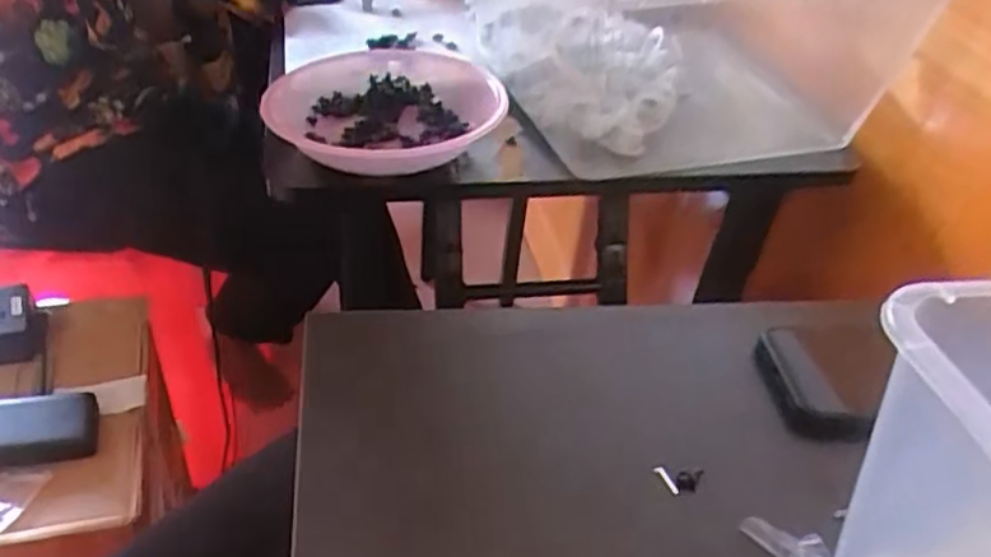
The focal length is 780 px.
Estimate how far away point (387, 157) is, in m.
0.603
